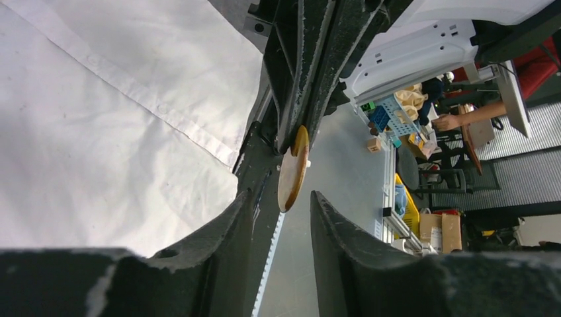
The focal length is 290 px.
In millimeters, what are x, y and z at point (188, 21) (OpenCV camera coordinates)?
(-152, -219, 449)

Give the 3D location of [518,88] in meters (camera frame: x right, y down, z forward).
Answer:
(0.711, -0.215, 0.860)

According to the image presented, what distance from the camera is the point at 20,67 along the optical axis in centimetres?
27.4

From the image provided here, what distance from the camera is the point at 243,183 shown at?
0.457 meters

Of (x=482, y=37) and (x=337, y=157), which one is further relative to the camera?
(x=337, y=157)

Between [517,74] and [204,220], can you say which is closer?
[204,220]

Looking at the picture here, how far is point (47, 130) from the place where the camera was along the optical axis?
27.7 cm

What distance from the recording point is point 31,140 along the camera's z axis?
266 mm

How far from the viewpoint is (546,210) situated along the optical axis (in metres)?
3.365

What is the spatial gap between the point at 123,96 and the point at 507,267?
15.37 inches

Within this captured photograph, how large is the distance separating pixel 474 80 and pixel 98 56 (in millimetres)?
1040

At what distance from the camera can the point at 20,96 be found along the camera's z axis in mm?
269

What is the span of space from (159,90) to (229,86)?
0.129 meters

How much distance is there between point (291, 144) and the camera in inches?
5.78

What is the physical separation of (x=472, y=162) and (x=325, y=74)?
393.4cm

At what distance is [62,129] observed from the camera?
0.942 feet

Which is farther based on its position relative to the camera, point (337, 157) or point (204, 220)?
point (337, 157)

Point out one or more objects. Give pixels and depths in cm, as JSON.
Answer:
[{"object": "brooch", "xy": [294, 168], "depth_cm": 14.4}]
